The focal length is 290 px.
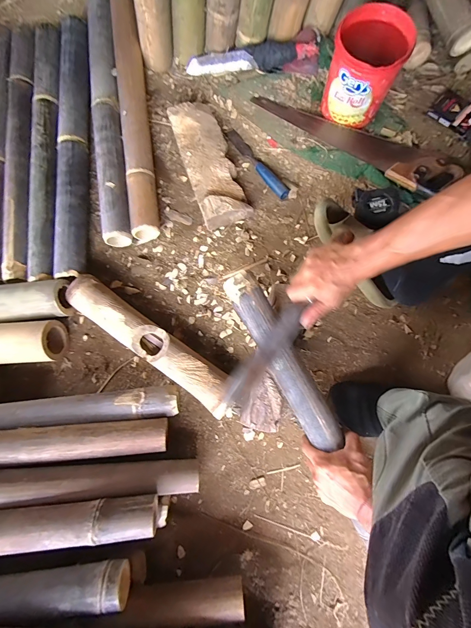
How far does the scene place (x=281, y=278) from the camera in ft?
2.032

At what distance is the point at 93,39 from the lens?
700mm

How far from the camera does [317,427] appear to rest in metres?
0.467

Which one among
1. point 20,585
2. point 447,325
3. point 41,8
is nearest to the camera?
point 20,585

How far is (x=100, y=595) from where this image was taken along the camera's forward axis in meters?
0.411

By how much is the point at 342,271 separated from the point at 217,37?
67.3cm

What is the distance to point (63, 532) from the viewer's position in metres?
0.427

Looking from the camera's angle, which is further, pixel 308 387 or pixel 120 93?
pixel 120 93

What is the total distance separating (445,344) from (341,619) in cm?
52.5

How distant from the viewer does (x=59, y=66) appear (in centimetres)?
68.6

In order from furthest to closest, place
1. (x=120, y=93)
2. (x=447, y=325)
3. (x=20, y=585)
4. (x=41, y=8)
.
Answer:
(x=41, y=8) → (x=120, y=93) → (x=447, y=325) → (x=20, y=585)

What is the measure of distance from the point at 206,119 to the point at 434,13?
55.4 centimetres

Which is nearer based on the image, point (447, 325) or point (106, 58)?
point (447, 325)

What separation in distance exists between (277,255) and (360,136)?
0.340 m

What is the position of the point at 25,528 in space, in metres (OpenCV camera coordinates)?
(-0.305, 0.311, 0.425)

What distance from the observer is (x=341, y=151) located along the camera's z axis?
0.650 metres

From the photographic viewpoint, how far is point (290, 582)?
513mm

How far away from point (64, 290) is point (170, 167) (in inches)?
14.59

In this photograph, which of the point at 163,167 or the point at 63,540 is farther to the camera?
the point at 163,167

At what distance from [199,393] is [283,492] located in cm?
24.0

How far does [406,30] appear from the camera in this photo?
21.62 inches

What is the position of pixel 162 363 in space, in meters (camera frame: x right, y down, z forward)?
(-0.137, 0.093, 0.548)

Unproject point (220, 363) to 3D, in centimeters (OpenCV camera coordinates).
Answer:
(-3.2, 10.3, 60.1)
